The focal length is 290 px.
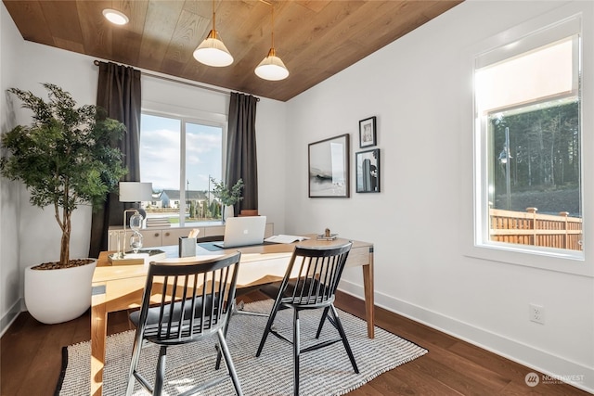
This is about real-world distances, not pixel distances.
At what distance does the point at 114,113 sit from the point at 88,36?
0.76 m

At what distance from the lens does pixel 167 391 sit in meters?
1.68

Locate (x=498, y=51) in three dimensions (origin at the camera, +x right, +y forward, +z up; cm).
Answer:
(149, 213, 108)

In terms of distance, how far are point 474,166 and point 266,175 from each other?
9.56 ft

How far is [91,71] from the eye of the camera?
3227mm

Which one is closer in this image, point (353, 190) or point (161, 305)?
point (161, 305)

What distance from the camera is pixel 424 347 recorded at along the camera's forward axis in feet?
7.18

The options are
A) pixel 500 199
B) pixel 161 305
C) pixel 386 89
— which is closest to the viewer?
pixel 161 305

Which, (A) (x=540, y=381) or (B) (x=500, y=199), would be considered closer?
(A) (x=540, y=381)

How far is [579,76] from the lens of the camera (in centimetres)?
177

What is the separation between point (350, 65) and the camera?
134 inches

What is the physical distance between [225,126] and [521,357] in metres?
4.06

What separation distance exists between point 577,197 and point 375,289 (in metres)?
1.89

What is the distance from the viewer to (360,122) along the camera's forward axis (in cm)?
325

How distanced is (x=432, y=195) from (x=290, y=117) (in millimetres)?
2703

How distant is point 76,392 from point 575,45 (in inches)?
144

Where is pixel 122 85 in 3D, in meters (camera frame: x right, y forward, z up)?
(-1.99, 3.28, 1.28)

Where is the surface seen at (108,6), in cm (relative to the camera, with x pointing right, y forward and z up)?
(-155, 236, 157)

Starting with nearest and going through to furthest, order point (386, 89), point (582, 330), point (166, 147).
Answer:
point (582, 330) < point (386, 89) < point (166, 147)

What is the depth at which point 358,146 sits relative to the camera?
10.9ft

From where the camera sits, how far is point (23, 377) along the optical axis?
1.79m

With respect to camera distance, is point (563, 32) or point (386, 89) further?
point (386, 89)

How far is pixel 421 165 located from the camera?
2648 mm
